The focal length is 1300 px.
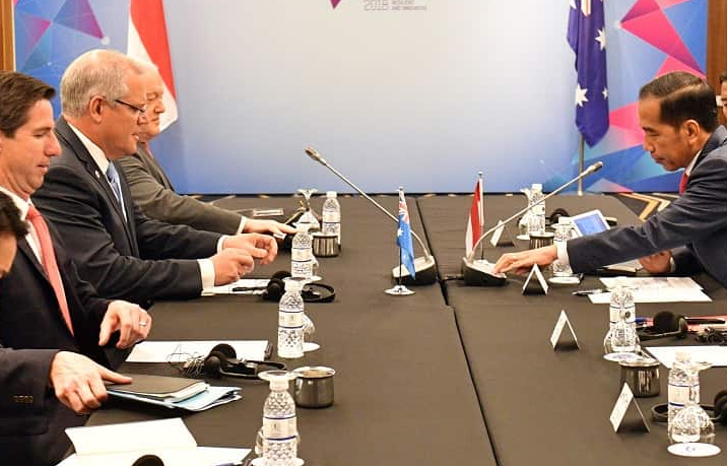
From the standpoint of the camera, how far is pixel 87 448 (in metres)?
2.52

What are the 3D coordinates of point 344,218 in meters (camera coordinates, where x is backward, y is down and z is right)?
(-5.68, -0.06, -0.08)

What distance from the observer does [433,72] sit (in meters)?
10.1

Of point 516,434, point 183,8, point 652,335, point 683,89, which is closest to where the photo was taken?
point 516,434

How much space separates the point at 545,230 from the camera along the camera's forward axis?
5029 millimetres

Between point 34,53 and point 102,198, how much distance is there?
6091 millimetres

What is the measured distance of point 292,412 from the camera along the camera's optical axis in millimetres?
2415

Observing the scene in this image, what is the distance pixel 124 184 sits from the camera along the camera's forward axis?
4.51 m

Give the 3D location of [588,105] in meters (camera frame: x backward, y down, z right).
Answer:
(-9.72, -0.96, 1.69)

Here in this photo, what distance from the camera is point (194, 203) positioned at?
532 cm

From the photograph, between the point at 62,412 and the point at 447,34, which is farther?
the point at 447,34

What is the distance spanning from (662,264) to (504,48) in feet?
19.3

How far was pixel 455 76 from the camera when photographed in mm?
10067

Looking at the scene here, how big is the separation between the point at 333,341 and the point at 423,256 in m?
1.04

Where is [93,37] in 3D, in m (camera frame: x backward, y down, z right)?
(-9.80, -1.47, -2.02)

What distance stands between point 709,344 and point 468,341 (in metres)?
0.62

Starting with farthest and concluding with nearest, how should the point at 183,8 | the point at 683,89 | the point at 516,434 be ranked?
the point at 183,8 → the point at 683,89 → the point at 516,434

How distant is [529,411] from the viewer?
279 cm

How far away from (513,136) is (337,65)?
4.82ft

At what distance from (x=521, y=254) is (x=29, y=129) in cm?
166

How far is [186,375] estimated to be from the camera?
3.08 metres

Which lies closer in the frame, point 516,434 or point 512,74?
point 516,434

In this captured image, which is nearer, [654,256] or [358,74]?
[654,256]
